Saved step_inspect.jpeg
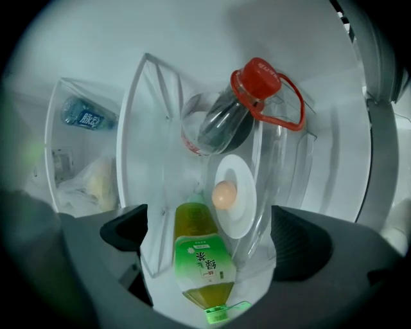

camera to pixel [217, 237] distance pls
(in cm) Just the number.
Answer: 18
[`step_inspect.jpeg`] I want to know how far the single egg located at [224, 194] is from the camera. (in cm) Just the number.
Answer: 16
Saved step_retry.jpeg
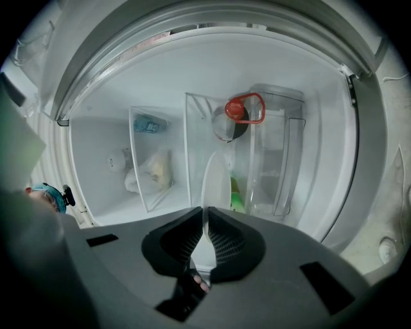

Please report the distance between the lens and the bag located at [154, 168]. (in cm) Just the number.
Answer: 48
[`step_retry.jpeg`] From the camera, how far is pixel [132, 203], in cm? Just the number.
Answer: 39
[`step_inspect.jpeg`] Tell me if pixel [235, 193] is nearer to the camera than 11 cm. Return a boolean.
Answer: false
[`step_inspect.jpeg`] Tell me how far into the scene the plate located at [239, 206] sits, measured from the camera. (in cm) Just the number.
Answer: 16
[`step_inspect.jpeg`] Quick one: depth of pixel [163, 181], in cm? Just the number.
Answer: 37
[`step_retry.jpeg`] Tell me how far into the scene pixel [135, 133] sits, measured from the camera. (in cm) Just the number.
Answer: 49
